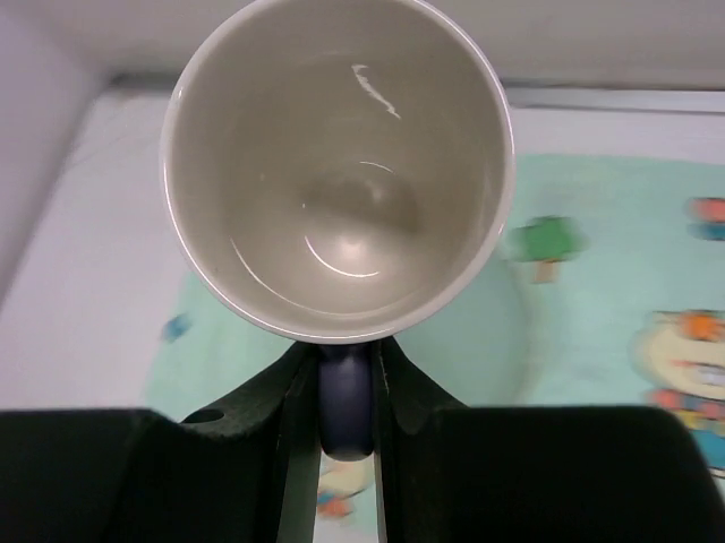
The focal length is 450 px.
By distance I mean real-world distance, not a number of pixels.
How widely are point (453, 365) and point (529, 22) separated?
0.304m

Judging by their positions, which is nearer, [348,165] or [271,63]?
[271,63]

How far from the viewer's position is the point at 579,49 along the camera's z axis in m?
0.397

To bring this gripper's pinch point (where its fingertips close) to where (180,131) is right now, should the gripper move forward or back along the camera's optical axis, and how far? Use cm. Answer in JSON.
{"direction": "back", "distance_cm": 4.1}

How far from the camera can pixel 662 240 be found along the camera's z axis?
35.8 cm

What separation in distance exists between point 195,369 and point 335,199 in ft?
1.213

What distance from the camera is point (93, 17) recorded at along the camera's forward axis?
1.712ft

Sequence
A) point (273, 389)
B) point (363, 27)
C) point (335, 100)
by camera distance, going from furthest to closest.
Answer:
point (335, 100) → point (363, 27) → point (273, 389)

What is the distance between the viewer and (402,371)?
0.320 feet

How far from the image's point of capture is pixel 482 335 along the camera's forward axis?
37.8 centimetres

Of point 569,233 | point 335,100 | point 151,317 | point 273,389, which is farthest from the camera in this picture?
point 151,317

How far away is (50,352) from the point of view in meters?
0.530

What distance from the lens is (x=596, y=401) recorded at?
33.9 centimetres

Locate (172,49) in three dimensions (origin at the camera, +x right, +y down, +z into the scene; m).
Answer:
(-0.235, -0.277, 0.543)

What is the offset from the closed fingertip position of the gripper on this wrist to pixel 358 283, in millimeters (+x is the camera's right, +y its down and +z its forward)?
(3, -16, -5)

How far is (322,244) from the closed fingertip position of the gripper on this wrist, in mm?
31

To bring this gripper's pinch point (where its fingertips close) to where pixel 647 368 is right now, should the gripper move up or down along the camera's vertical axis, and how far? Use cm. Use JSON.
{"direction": "down", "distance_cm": 5.1}

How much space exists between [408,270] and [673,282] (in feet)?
0.999

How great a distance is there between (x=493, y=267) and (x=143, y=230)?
412 millimetres

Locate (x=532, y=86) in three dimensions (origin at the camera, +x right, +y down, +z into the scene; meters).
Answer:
(0.167, -0.187, 0.441)

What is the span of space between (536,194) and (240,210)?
13.23 inches

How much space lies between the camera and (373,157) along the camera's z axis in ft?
0.492

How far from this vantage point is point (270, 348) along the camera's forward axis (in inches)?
17.22

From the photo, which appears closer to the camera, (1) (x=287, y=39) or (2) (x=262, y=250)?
(1) (x=287, y=39)

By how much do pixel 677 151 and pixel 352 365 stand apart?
0.400 metres

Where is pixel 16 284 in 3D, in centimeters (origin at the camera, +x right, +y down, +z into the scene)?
(-45.9, 1.3, 58.4)
